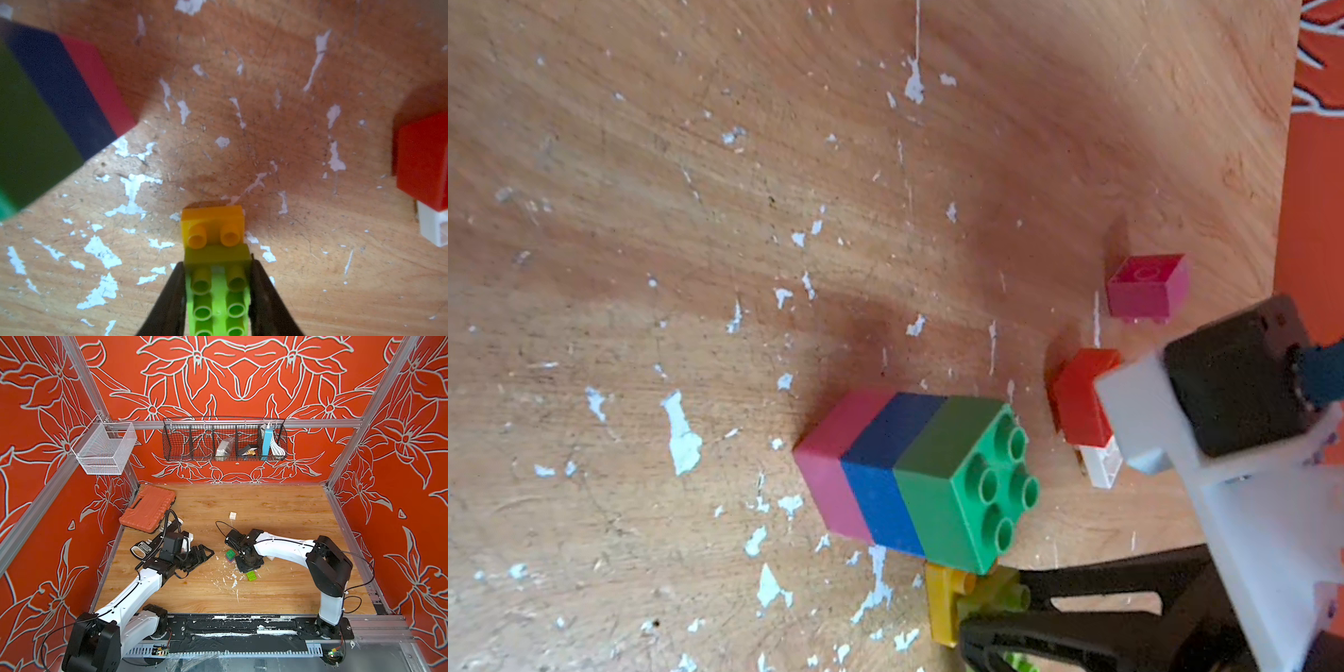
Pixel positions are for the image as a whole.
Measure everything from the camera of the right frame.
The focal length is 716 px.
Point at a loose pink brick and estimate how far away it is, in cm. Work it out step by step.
Location: (1147, 287)
Endpoints: (1106, 289), (1188, 287)
Apparent size = √((1188 − 1106)² + (289 − 287)²) = 82 px
Real size ≈ 4.0 cm
Depth = focal length × real size / apparent size = 716 × 4.0 / 82 = 34.9 cm
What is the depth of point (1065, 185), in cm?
32.8
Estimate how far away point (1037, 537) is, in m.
0.335
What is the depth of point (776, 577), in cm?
21.1
